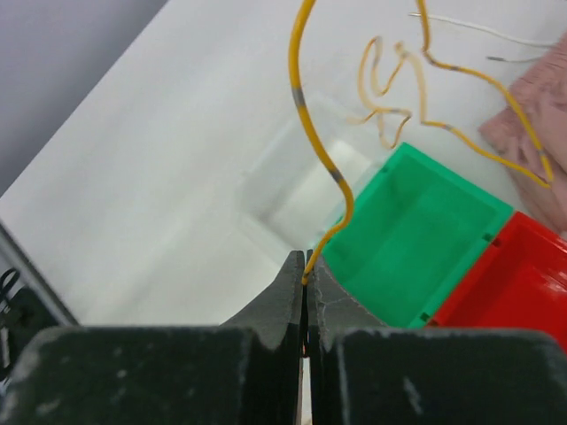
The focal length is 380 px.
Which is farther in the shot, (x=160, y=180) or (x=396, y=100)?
(x=160, y=180)

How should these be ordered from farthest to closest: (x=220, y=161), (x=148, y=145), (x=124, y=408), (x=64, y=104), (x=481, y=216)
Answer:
(x=64, y=104) → (x=148, y=145) → (x=220, y=161) → (x=481, y=216) → (x=124, y=408)

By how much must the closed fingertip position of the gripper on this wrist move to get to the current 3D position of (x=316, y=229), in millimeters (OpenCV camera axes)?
(32, 3, 307)

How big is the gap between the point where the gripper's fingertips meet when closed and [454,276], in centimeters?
22.3

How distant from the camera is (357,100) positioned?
49.2 centimetres

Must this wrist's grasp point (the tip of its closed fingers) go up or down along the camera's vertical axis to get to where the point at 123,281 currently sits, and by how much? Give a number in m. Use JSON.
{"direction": "down", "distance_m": 0.075}

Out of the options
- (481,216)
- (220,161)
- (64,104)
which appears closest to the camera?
(481,216)

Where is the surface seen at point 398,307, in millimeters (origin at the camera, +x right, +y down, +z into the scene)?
(122, 101, 397)

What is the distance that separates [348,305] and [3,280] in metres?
0.675

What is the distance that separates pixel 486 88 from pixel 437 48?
0.283ft

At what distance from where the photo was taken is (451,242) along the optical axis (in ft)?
1.302

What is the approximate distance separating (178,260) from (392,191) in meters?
0.288

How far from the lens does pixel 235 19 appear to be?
60.9 cm

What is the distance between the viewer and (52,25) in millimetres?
618

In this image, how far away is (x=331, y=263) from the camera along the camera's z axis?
1.324 ft

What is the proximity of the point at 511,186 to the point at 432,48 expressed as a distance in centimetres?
20.8

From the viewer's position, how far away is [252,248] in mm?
479

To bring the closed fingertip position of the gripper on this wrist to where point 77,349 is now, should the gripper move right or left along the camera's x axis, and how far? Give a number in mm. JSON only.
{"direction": "left", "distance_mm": 27}

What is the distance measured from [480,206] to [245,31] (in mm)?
443

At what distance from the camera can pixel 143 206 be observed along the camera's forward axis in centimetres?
55.7

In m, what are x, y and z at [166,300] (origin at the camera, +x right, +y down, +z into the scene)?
(-0.148, 0.112, 0.498)

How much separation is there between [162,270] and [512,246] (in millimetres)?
411

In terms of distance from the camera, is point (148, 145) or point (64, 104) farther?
point (64, 104)

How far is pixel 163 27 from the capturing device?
2.165ft

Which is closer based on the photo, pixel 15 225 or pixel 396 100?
pixel 396 100

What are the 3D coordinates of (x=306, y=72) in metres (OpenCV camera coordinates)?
(0.032, -0.196, 0.533)

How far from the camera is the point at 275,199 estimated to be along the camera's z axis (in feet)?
1.593
